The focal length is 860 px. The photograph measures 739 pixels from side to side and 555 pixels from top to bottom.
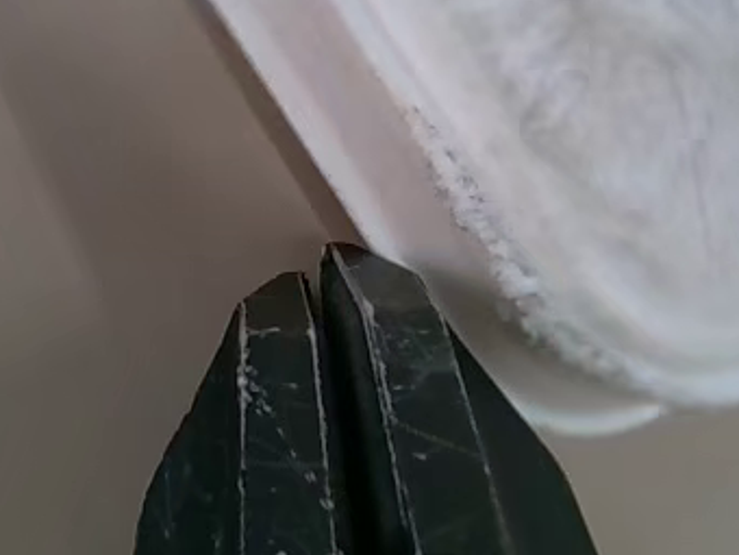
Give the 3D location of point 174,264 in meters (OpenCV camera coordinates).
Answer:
(-0.022, -0.001, 0.094)

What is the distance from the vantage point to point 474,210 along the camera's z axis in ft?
0.283

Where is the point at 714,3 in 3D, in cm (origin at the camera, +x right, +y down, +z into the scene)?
(3.9, -3.1, 10.3)

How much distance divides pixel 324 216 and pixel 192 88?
0.074 ft

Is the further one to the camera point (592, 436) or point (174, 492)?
point (592, 436)

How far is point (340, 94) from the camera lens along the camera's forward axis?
0.315ft

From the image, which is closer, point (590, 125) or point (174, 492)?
point (174, 492)

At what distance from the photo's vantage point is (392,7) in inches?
3.57

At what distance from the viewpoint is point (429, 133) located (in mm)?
88

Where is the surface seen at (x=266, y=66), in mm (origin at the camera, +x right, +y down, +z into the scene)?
(-13, -26, 103)

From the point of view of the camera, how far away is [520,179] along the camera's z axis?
8.7cm

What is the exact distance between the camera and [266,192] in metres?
0.097

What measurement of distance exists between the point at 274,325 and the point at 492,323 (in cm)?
2.4

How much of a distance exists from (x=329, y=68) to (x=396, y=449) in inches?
1.92

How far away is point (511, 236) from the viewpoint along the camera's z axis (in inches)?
3.35

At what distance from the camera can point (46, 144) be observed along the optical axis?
0.315 ft

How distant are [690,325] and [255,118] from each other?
0.052 m

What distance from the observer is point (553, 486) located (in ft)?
0.216

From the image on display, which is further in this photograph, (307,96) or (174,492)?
(307,96)

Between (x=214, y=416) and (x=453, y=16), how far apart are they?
0.050 meters

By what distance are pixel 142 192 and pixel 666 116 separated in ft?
0.189
